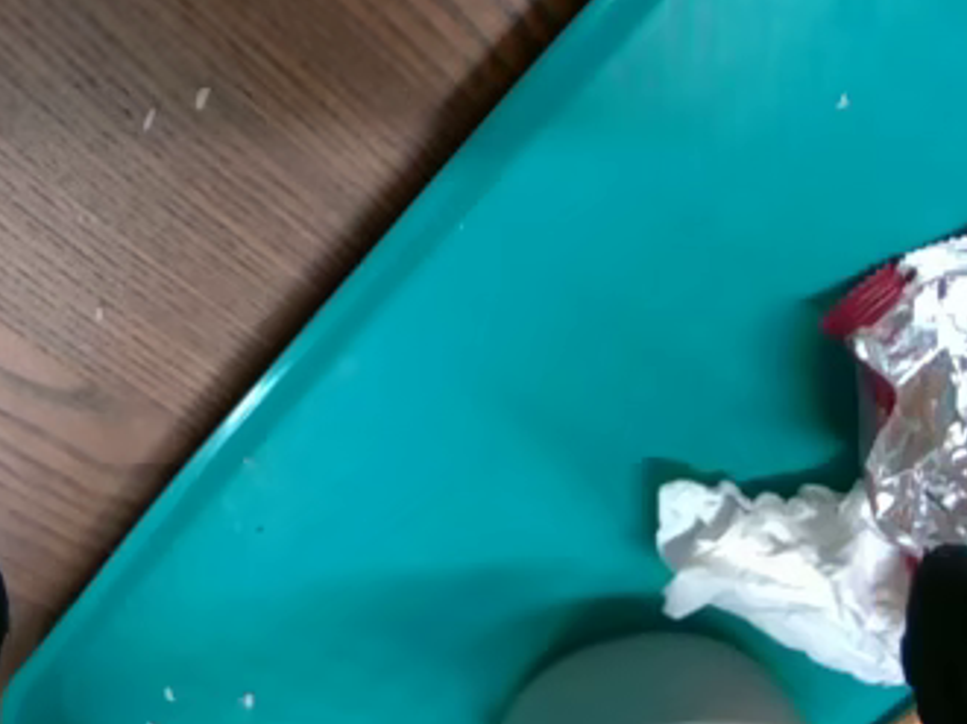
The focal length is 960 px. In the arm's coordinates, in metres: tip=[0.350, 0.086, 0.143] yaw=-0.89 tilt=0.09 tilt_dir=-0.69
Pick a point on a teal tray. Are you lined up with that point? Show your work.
Teal tray: pixel (906, 51)
Going straight down, the gripper lands at: (403, 117)
Gap right in the picture ≈ 0.121 m
Gap up in the picture ≈ 0.016 m
Picture right, in the arm's axes = (cos(yaw), sin(yaw)) = (cos(-0.89), sin(-0.89)) = (0.629, -0.777)
Picture up, in the arm's axes = (-sin(yaw), cos(yaw)) = (0.777, 0.629)
Move = gap right * picture right + gap up * picture up = 0.121 * (0.629, -0.777) + 0.016 * (0.777, 0.629) = (0.089, -0.084) m
Goal = tip + move = (0.350, 0.086) + (0.089, -0.084) = (0.439, 0.002) m
Distance to move = sqrt(0.089^2 + (-0.084)^2) = 0.122 m
Lined up (within 0.02 m)? 0.122 >= 0.02, so no
